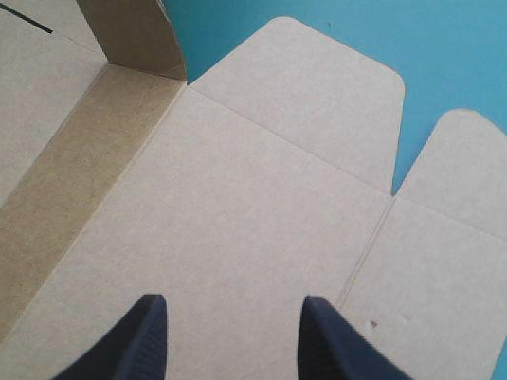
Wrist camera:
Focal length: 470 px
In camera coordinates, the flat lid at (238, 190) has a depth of 37.1 cm.
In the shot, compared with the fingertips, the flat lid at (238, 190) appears higher.
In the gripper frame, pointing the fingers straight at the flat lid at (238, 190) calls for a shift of 0.7 cm right and 4.6 cm down.
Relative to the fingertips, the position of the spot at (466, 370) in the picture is lower.
